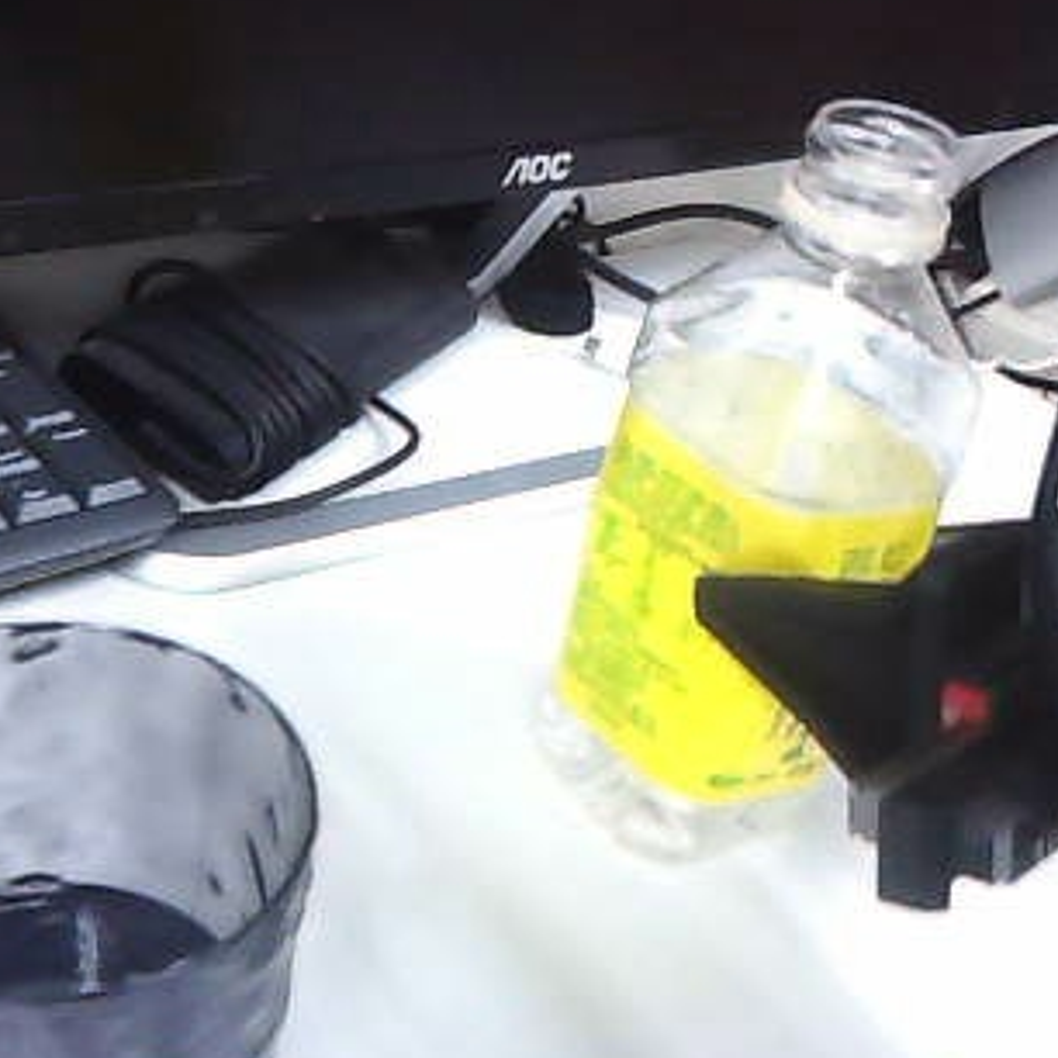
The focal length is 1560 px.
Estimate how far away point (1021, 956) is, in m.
0.36
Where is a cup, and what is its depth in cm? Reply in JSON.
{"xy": [39, 831], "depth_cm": 26.9}
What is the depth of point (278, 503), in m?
0.44
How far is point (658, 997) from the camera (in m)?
0.33
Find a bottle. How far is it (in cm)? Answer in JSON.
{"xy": [793, 433], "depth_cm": 29.8}
